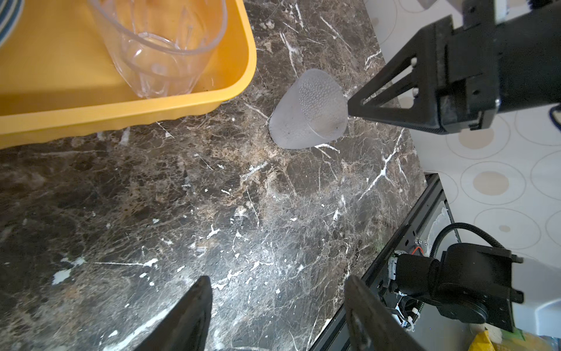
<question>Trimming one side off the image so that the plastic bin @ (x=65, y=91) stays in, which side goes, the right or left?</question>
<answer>Right</answer>
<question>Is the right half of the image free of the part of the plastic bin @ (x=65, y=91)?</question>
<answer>Yes</answer>
